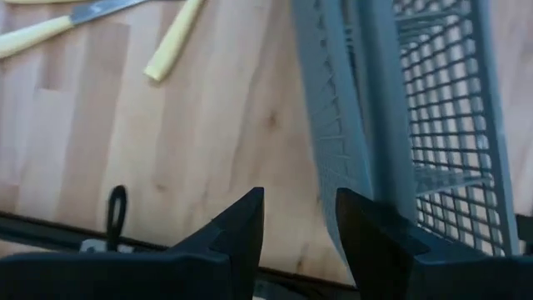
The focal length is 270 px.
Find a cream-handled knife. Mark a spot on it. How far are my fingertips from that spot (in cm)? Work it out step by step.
Where the fingertips would meet: at (294, 200), depth ~ 11.0 cm
Cream-handled knife: at (175, 40), depth ~ 29.8 cm
Forward = object depth - fingertip depth = 29.8 - 11.0 = 18.8 cm
Right of the fingertips ~ -11.4 cm
Down from the fingertips ~ -14.4 cm
Distance = sqrt(forward**2 + right**2 + down**2) = sqrt(18.8**2 + (-11.4)**2 + (-14.4)**2) = 26.3 cm
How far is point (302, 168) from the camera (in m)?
0.307
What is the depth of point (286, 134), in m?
0.305
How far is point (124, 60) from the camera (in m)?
0.298
